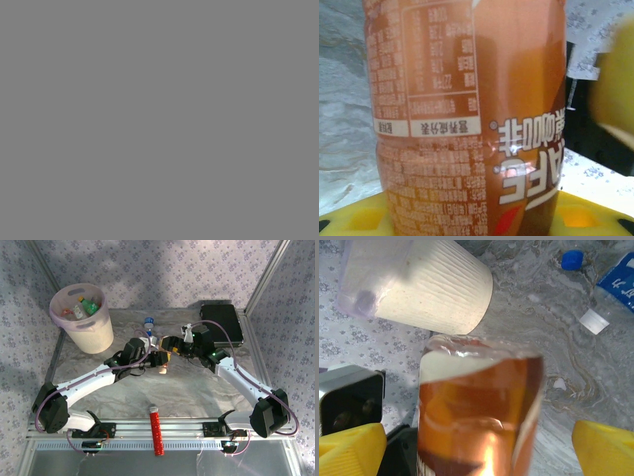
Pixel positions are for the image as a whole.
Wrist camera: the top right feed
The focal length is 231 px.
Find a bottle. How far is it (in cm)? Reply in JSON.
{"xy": [465, 116], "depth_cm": 4.5}
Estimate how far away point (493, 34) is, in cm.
4.4
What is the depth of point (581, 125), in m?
0.141
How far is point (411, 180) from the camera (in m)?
0.050
